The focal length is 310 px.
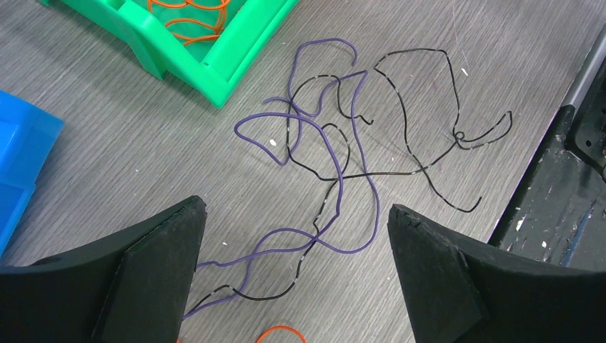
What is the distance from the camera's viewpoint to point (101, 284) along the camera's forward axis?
0.234 feet

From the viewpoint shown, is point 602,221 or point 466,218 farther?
point 602,221

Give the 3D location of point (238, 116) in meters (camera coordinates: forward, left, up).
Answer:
(0.230, 0.048, 0.041)

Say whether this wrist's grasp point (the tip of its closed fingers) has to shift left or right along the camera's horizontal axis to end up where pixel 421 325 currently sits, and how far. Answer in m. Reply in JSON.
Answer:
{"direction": "right", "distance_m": 0.045}

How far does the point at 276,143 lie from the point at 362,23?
5.17 inches

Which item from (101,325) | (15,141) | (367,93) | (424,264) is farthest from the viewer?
(367,93)

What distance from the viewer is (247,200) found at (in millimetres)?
222

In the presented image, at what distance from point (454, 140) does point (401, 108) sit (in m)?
0.055

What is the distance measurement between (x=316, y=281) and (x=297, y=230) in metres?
0.039

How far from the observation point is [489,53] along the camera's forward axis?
28.4 centimetres

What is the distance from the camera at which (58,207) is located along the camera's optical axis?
198mm

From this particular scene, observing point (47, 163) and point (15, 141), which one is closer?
point (15, 141)

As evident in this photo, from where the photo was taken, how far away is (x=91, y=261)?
0.237 ft

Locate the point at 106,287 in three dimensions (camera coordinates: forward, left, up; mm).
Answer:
(73, 47, -27)

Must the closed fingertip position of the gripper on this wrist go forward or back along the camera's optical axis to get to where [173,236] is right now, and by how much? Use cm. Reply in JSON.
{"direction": "back", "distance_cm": 3.9}

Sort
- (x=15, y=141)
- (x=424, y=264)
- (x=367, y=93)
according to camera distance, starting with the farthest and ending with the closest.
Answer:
(x=367, y=93) → (x=15, y=141) → (x=424, y=264)

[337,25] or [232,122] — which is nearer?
[232,122]

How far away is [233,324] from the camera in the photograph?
20.8cm

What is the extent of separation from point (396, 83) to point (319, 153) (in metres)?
0.093

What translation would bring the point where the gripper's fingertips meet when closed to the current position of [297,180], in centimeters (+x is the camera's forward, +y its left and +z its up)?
(8.2, 0.1, 1.2)

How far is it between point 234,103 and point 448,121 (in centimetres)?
18.0

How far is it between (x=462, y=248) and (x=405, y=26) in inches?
9.50

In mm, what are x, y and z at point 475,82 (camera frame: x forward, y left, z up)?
(276, -156, 81)

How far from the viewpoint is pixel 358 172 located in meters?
0.242

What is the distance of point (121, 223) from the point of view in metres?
0.204

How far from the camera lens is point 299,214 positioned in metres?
0.228

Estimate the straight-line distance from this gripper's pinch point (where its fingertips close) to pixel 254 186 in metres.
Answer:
0.082
